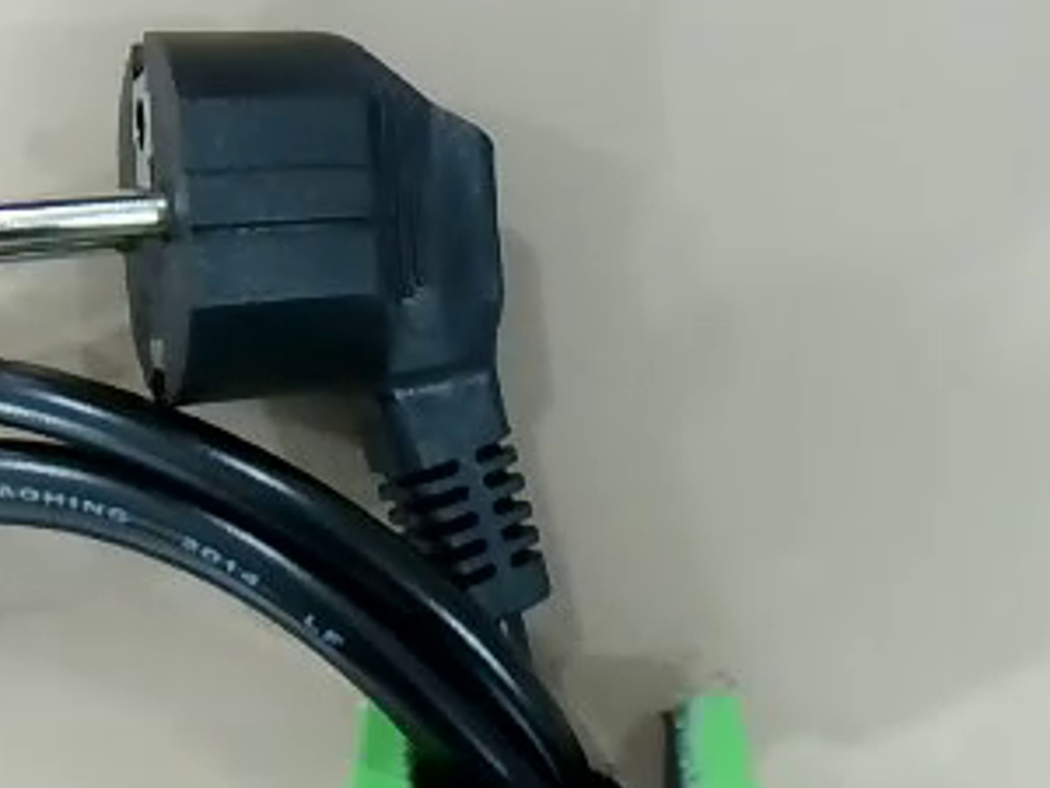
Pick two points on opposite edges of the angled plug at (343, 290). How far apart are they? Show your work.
True size ≈ 3.3 cm
Opposite edges: (269, 399), (461, 119)
Apparent size = sqrt((461 - 269)^2 + (399 - 119)^2) = 340 px
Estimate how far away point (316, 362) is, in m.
0.12
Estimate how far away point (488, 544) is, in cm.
13.3
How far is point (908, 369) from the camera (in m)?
0.15
